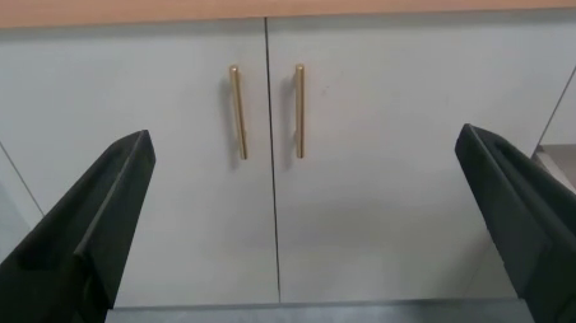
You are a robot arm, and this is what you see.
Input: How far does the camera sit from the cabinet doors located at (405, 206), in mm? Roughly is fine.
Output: The camera depth at the cabinet doors located at (405, 206) is 713 millimetres.
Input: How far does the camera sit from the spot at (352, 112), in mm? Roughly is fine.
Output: The spot at (352, 112) lies at roughly 575 millimetres from the camera.
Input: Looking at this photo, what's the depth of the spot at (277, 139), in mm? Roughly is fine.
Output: The range from the camera to the spot at (277, 139) is 603 millimetres.
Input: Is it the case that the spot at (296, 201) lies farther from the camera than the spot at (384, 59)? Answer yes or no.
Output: yes
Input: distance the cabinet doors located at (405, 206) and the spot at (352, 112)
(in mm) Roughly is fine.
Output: From the cabinet doors located at (405, 206) to the spot at (352, 112) it is 230 millimetres.
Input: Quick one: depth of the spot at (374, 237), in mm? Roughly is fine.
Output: In camera coordinates, the spot at (374, 237) has a depth of 768 millimetres.
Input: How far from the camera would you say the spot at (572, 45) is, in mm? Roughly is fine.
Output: Along the camera's viewing axis, the spot at (572, 45) is 522 millimetres out.
